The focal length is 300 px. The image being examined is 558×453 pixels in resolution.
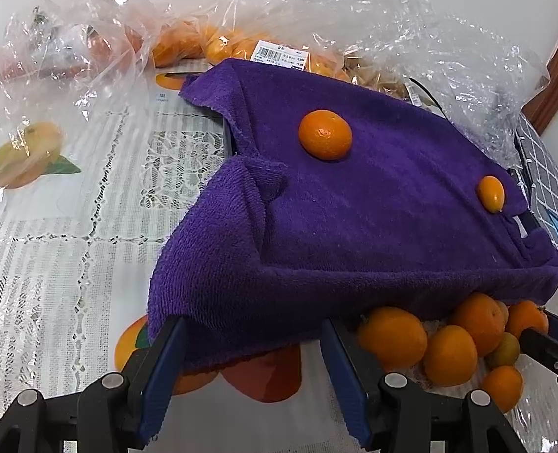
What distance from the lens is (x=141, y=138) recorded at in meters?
0.19

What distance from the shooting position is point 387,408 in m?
0.07

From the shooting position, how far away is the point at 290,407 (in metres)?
0.11

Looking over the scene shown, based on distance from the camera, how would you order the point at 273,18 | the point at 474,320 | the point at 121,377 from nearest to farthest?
1. the point at 121,377
2. the point at 474,320
3. the point at 273,18

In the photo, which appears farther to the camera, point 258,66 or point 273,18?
point 273,18

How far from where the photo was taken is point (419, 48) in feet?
1.01

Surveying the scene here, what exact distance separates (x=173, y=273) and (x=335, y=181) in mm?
136

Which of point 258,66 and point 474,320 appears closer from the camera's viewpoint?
point 474,320

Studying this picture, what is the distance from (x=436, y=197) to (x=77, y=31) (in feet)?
1.10

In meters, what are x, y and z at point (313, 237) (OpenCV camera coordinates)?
(0.019, 0.006, 0.172)

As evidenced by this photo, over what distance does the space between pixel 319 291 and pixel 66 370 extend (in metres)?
0.11

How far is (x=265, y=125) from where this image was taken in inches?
8.92

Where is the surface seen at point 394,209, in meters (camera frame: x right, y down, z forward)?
(0.086, -0.013, 0.213)

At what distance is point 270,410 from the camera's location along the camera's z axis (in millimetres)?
111

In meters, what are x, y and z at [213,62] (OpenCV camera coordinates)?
(-0.067, -0.180, 0.291)

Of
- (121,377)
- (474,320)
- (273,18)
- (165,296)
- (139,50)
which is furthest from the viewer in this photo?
(273,18)

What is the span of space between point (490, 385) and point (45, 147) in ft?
1.05

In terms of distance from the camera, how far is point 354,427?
71 millimetres

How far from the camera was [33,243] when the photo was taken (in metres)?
0.12

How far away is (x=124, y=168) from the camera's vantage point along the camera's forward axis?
169 mm

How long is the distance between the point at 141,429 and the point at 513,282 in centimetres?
23.4

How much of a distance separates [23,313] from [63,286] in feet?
0.08

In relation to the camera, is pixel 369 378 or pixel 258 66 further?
pixel 258 66
